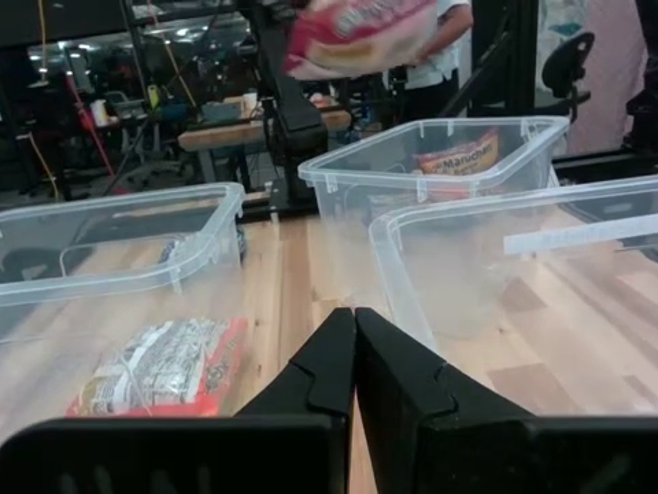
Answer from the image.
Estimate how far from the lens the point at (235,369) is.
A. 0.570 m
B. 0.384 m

B

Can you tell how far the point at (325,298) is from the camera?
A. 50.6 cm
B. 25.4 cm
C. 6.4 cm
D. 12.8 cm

A

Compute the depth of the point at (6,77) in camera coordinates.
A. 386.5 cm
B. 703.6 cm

A

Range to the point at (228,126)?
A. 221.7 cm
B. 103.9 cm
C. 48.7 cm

A

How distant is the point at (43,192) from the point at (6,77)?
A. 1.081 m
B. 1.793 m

A

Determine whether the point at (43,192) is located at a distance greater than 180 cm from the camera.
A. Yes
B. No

A

